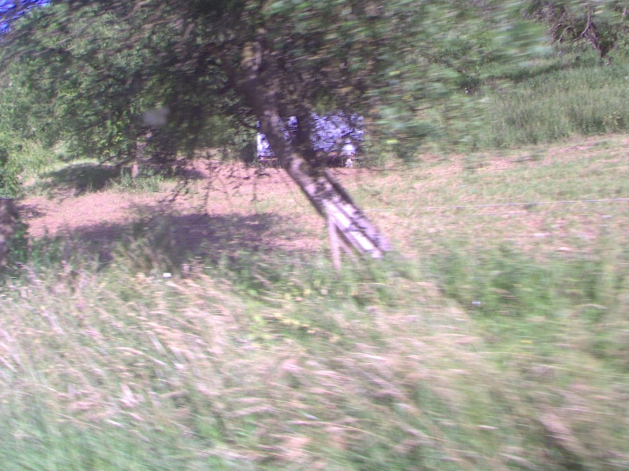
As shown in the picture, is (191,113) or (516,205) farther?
(516,205)

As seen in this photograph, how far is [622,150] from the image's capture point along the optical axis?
18118mm

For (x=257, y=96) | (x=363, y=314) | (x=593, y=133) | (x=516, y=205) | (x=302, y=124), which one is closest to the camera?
(x=363, y=314)

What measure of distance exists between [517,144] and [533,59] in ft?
72.0

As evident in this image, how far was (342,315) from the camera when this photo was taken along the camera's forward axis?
5253 millimetres

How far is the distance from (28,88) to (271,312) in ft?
11.2

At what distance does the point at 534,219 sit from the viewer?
36.8 ft

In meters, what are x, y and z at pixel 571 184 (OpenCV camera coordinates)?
(6.33, -1.23, 13.84)

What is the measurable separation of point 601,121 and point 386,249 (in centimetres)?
1937

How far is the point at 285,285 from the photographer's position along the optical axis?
240 inches

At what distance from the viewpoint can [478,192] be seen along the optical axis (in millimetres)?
14839

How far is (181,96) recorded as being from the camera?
5.38 m

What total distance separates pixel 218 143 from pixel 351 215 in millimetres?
1761

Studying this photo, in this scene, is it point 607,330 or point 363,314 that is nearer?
point 607,330

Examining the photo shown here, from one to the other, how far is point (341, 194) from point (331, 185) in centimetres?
17

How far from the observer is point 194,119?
6.10 metres

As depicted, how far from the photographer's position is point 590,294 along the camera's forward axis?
4788 millimetres

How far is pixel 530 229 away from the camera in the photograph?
10.4m

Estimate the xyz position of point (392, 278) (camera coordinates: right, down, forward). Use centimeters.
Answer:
(80, 43, 569)

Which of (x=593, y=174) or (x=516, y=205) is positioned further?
(x=593, y=174)

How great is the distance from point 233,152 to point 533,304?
6154 millimetres

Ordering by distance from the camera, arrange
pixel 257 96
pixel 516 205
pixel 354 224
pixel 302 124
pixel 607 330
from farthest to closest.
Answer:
pixel 516 205 → pixel 302 124 → pixel 354 224 → pixel 257 96 → pixel 607 330

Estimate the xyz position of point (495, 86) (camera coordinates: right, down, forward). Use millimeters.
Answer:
(1680, -1336, 5169)
